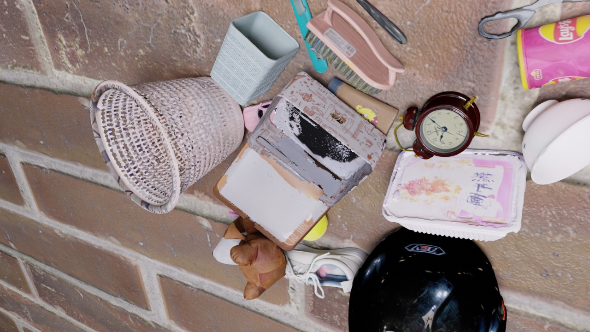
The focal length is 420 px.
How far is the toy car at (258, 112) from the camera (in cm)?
73.5
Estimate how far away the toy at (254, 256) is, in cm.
81.2
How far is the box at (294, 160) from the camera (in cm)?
68.1
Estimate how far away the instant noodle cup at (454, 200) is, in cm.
59.3
